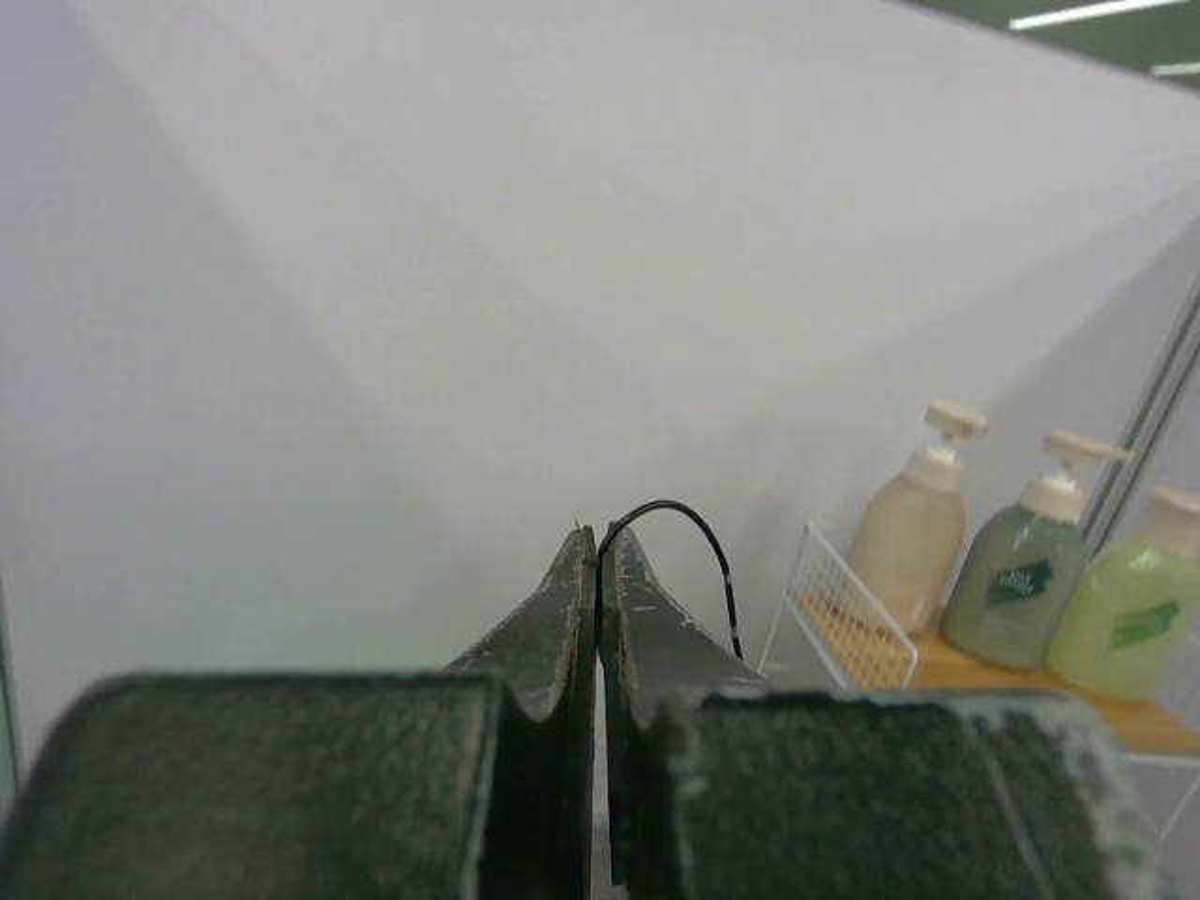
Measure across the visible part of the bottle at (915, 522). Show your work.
True size ≈ 18.2 cm
Edge pixels: (884, 605), (960, 405)
Size in pixels = √((960 − 884)² + (605 − 405)²) = 214 px
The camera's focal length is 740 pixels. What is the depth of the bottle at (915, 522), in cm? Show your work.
Distance = focal length × true size ÷ size in pixels = 740 × 18.2 ÷ 214 = 62.9 cm
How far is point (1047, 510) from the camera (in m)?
0.604
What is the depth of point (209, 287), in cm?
60.8
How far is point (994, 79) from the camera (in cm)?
68.2
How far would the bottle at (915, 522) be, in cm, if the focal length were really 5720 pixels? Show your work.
Distance = focal length × true size ÷ size in pixels = 5720 × 18.2 ÷ 214 = 486.5 cm
